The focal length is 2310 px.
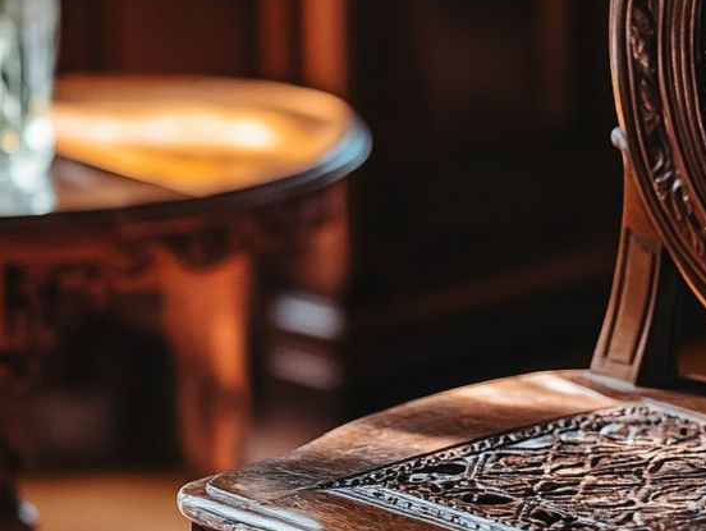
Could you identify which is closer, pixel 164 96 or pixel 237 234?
pixel 237 234

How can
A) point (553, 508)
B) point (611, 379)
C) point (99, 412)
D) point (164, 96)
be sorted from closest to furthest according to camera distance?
point (553, 508) < point (611, 379) < point (164, 96) < point (99, 412)

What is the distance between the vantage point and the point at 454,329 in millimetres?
3847

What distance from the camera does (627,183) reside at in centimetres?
194

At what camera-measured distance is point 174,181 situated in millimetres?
2211

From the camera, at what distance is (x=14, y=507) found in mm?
2229

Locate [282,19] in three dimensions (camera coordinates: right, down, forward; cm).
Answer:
(-11, -39, 368)

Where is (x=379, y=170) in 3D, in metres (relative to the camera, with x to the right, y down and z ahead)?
(0.04, -0.15, 3.74)

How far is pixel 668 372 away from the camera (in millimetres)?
1961

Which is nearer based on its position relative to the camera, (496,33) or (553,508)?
(553,508)

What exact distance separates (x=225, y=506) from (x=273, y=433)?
2.03 meters

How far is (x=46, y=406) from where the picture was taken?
3.91 metres

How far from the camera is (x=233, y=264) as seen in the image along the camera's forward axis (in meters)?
3.46

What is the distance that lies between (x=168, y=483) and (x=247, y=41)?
0.72m

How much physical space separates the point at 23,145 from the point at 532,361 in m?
1.91

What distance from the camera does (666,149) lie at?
1904 millimetres

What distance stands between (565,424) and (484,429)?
0.07 meters

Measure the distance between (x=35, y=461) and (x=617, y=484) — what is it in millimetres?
2127

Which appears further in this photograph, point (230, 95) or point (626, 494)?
point (230, 95)

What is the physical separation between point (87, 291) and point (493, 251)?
6.29 feet

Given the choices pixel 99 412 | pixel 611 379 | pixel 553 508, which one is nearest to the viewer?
pixel 553 508

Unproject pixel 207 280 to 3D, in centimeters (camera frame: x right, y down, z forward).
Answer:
(-22, 2, 346)

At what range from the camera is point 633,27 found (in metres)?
1.91
